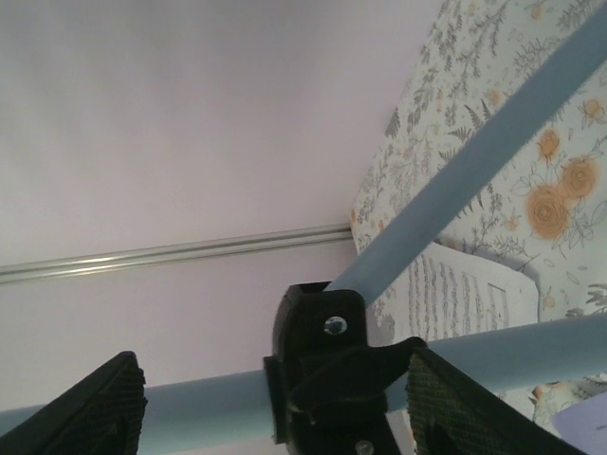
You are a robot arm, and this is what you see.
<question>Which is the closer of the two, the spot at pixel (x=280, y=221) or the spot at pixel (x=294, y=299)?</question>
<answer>The spot at pixel (x=294, y=299).</answer>
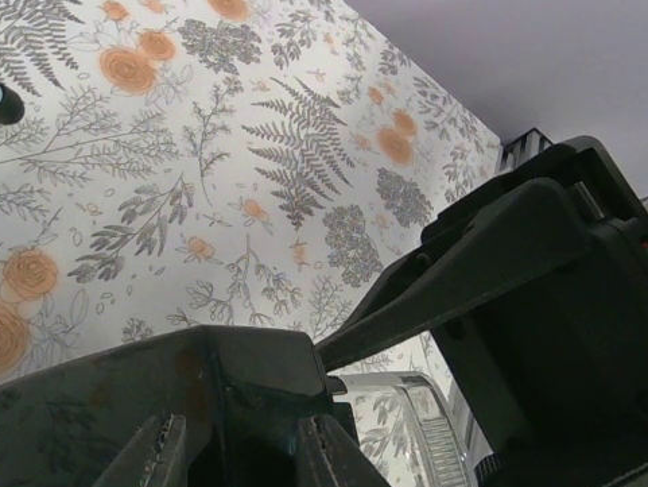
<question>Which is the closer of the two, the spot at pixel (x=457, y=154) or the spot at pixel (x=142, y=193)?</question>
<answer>The spot at pixel (x=142, y=193).</answer>
